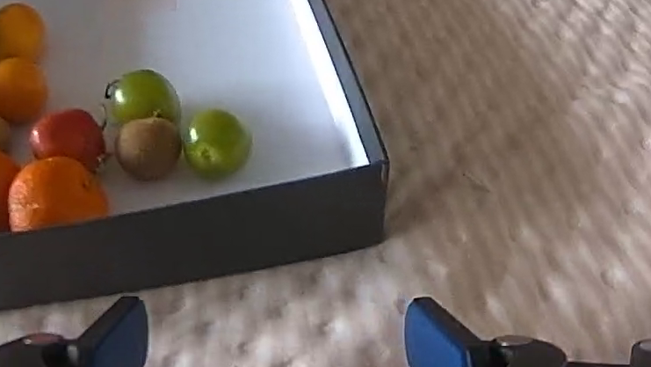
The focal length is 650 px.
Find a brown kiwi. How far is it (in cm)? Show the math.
Position in the image: (146, 148)
Opposite edges: (115, 149), (181, 149)
Span in the image = 181 - 115 = 66 px
Physical span ≈ 2.6 cm
Depth = focal length * physical span / span in the image = 650 * 2.6 / 66 = 25.6 cm
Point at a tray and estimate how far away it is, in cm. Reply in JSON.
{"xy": [244, 37], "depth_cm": 32.9}
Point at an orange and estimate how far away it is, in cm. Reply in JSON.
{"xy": [54, 192], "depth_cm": 21.6}
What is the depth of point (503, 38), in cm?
31.3
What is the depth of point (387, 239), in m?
0.226
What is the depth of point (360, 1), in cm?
35.0
